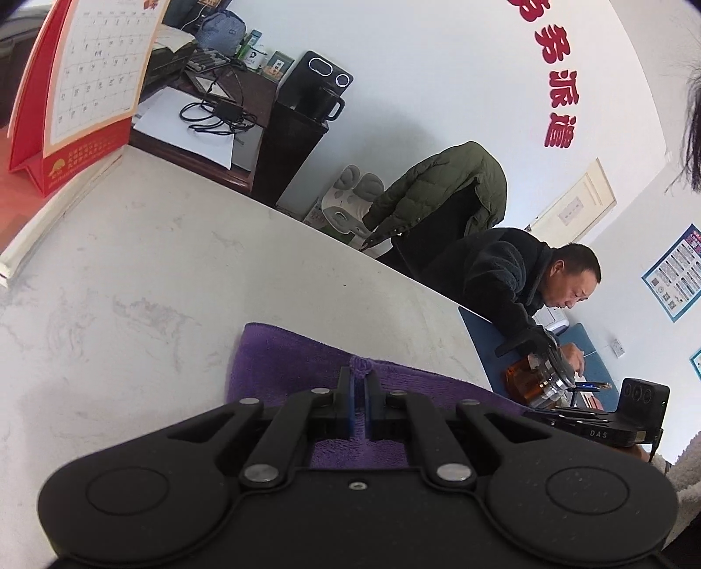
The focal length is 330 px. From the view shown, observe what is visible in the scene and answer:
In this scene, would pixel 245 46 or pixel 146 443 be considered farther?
pixel 245 46

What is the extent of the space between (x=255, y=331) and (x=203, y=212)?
19.9cm

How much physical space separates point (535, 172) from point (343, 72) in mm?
1663

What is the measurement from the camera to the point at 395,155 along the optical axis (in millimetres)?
1925

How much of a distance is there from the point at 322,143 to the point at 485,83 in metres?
1.116

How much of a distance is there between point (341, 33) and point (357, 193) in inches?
41.01

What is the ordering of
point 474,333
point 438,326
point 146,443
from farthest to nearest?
point 474,333 → point 438,326 → point 146,443

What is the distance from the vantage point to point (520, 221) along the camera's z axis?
2.535 m

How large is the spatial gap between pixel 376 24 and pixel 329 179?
1030 mm

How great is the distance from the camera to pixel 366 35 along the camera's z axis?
52.64 inches

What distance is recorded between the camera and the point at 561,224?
265.1cm

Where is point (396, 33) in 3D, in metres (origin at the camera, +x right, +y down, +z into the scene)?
(0.214, -1.481, 1.346)

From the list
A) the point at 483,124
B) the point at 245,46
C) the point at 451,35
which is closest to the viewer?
the point at 245,46

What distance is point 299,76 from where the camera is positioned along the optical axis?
1.399 m

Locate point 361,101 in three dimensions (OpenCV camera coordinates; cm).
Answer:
(2.1, -115.4, 163.0)

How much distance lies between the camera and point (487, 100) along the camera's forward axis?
5.577ft

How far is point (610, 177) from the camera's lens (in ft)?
7.351

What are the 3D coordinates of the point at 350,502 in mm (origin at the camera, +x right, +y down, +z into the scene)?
(-1, 37, 52)

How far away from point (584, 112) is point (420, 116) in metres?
1.413

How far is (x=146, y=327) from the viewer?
9.85 inches

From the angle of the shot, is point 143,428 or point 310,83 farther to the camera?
point 310,83

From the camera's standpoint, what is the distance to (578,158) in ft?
6.825

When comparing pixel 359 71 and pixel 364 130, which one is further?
pixel 364 130
